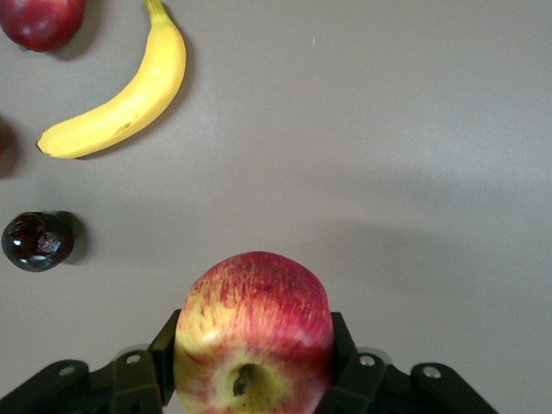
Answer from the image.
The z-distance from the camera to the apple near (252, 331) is 0.116 meters.
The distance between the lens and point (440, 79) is 0.338 meters.
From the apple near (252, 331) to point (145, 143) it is 0.297 meters.
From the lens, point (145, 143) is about 0.356 meters away.
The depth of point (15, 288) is 0.389 meters.
